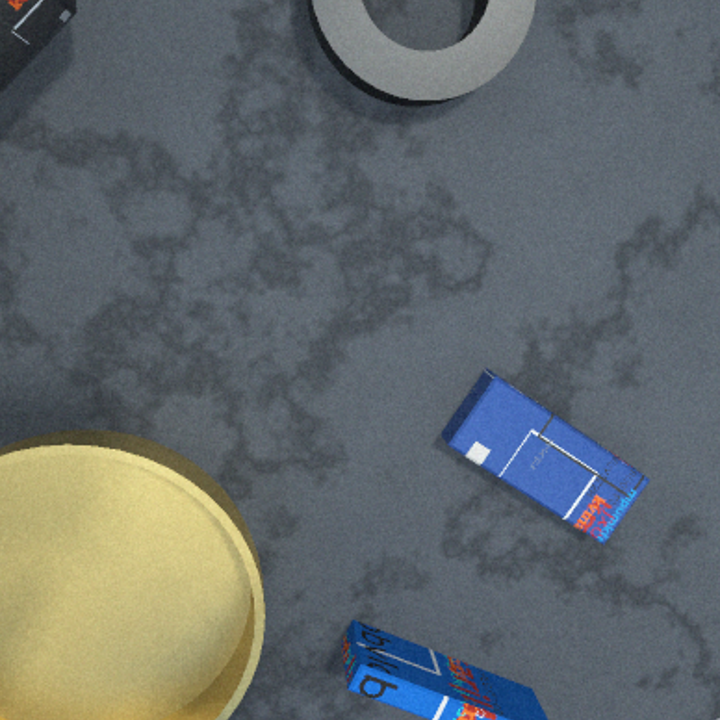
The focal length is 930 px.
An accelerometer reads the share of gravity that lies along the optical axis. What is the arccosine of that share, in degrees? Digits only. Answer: 12
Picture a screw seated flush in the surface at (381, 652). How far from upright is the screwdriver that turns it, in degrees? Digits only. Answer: 90
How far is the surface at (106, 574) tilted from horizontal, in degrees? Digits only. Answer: 0
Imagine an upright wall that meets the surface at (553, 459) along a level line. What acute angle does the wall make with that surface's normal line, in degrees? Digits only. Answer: 0
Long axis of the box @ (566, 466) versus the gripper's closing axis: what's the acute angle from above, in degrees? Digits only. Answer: 34
